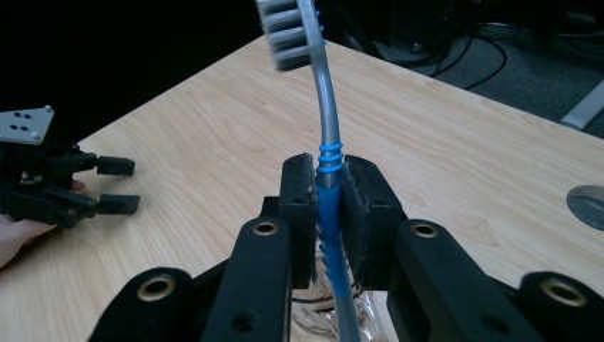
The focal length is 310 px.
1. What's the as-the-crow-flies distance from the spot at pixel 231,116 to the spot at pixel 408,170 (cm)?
roughly 25.5 cm
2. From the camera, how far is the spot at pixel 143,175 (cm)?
roughly 39.6 cm
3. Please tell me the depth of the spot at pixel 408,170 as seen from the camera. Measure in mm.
roughly 328 mm
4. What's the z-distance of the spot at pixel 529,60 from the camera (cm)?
roughly 142.7 cm
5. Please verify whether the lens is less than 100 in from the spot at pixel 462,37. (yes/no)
yes
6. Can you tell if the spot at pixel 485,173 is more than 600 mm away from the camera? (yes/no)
no
